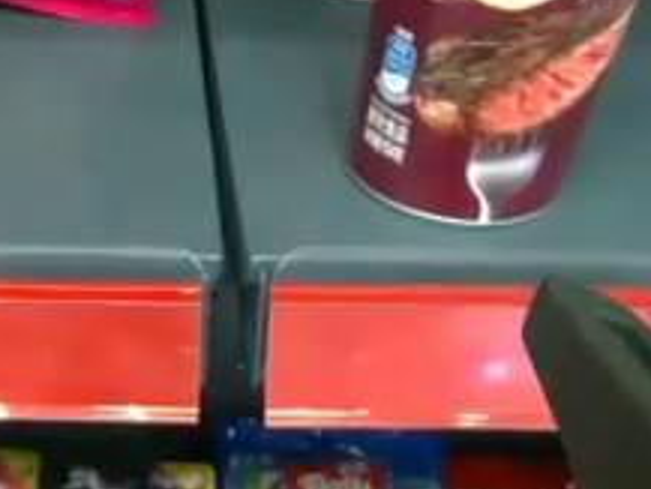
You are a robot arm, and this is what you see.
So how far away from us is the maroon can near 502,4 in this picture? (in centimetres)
27.2
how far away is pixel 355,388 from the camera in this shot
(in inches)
10.3
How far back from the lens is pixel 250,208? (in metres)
0.286
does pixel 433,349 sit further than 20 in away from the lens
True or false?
false
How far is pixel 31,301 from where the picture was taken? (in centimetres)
22.6
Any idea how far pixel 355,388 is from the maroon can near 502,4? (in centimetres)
10.3
